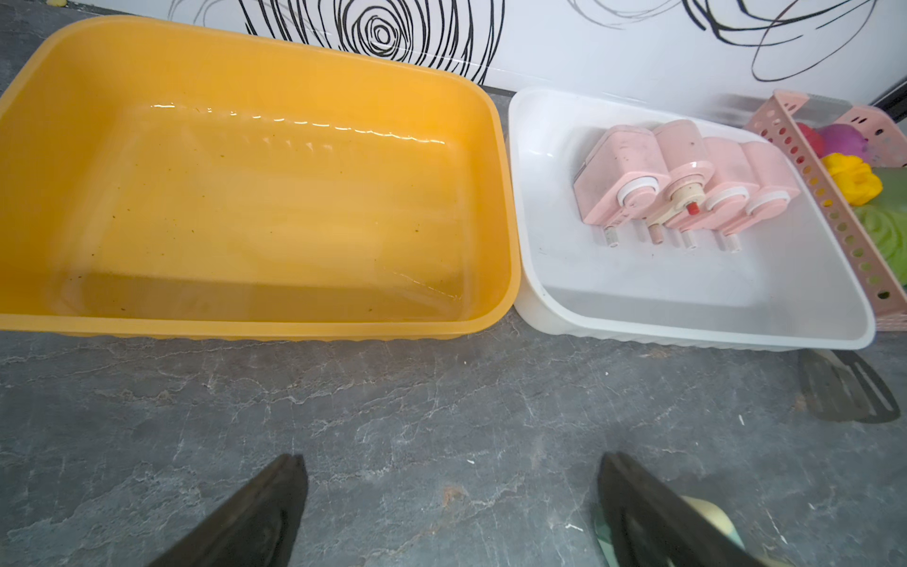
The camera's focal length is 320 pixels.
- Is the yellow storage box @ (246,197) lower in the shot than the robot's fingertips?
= no
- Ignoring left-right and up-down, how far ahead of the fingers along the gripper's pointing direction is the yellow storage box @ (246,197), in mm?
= 231
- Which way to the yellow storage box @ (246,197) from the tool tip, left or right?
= left
